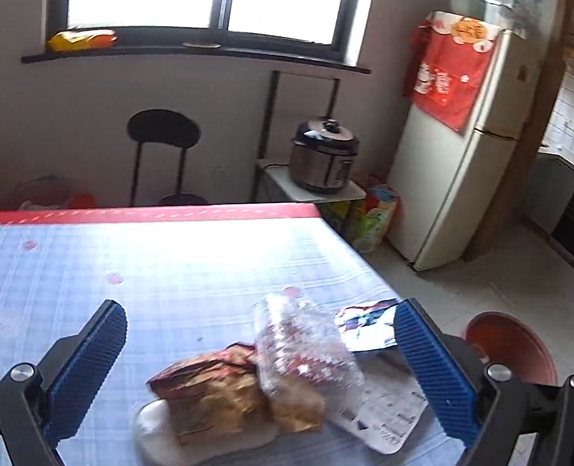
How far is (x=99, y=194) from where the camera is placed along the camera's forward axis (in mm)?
1295

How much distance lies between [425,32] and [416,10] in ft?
0.552

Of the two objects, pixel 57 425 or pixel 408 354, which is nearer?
pixel 57 425

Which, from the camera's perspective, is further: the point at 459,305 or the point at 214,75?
the point at 459,305

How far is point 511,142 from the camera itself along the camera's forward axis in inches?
57.88

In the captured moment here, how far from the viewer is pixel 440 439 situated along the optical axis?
32.5 cm

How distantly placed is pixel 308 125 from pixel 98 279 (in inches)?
43.05

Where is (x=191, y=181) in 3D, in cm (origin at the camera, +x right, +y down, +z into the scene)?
(-44.3, -23.9, 150.2)

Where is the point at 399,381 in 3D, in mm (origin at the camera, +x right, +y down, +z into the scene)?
(143, 187, 373)

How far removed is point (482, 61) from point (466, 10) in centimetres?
31.7

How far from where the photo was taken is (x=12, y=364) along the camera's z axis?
0.927ft

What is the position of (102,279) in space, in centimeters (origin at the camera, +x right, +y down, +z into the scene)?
(-27.0, 7.3, 43.7)

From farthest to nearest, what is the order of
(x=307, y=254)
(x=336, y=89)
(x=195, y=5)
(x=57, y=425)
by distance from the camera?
(x=336, y=89) > (x=195, y=5) > (x=307, y=254) > (x=57, y=425)

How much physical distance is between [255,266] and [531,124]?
184.2 cm

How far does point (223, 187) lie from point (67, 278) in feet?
4.025

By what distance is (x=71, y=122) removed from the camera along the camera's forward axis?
1042 mm

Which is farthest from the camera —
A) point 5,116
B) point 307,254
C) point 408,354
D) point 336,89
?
point 336,89

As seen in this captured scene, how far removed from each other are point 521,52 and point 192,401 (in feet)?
5.705

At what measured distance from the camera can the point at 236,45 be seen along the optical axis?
1.296 m

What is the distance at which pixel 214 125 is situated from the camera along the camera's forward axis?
137.9 cm

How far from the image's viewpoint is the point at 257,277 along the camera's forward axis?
0.517 metres

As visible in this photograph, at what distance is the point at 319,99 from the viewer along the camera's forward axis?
1537mm

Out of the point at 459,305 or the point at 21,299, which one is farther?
the point at 459,305
